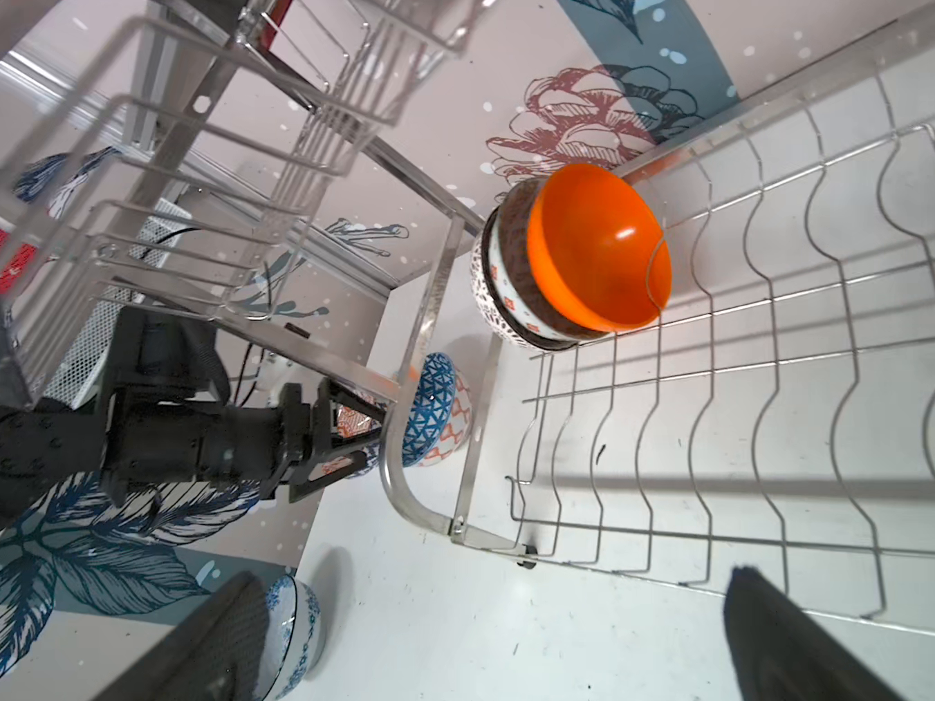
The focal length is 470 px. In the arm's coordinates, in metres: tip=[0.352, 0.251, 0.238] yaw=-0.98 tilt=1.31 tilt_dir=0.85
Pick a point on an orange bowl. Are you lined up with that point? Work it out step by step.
Orange bowl: at (602, 255)
Spot straight below the gripper: (829, 693)
Offset right in the picture ~ -0.020 m
Offset up in the picture ~ 0.235 m
Picture right, in the arm's axes = (cos(yaw), sin(yaw)) = (cos(-0.98), sin(-0.98)) = (0.557, -0.830)
Picture up, in the arm's axes = (-sin(yaw), cos(yaw)) = (0.830, 0.557)
Move = offset right * picture right + offset up * picture up = -0.020 * (0.557, -0.830) + 0.235 * (0.830, 0.557) = (0.184, 0.147) m
Goal = tip + move = (0.352, 0.251) + (0.184, 0.147) = (0.536, 0.398) m
Length of the move = sqrt(0.184**2 + 0.147**2) = 0.236 m
Lined up (within 0.02 m)? 0.236 >= 0.02, so no
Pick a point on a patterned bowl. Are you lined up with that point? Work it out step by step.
Patterned bowl: at (505, 287)
Spot straight below the gripper: (829, 693)
Offset right in the picture ~ -0.068 m
Offset up in the picture ~ 0.198 m
Picture right, in the arm's axes = (cos(yaw), sin(yaw)) = (cos(-0.98), sin(-0.98)) = (0.557, -0.830)
Picture up, in the arm's axes = (-sin(yaw), cos(yaw)) = (0.830, 0.557)
Move = offset right * picture right + offset up * picture up = -0.068 * (0.557, -0.830) + 0.198 * (0.830, 0.557) = (0.126, 0.167) m
Goal = tip + move = (0.352, 0.251) + (0.126, 0.167) = (0.478, 0.418) m
Length of the move = sqrt(0.126**2 + 0.167**2) = 0.209 m
Lined up (within 0.02 m)? 0.209 >= 0.02, so no
